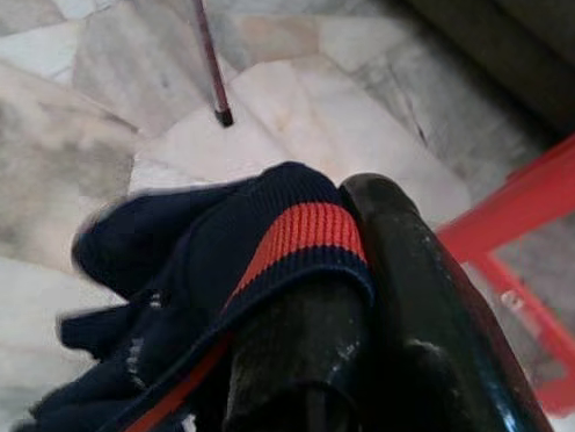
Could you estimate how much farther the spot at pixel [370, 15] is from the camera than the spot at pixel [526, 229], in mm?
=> 462mm
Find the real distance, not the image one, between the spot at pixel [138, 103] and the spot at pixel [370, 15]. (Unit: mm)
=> 574mm
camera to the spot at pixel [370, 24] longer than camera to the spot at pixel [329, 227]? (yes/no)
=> Yes
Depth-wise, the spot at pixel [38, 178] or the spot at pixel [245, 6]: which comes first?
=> The spot at pixel [38, 178]
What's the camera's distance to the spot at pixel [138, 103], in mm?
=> 857mm
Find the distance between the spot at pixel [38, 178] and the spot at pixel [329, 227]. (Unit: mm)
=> 811mm
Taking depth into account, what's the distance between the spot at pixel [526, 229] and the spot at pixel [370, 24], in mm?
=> 645mm
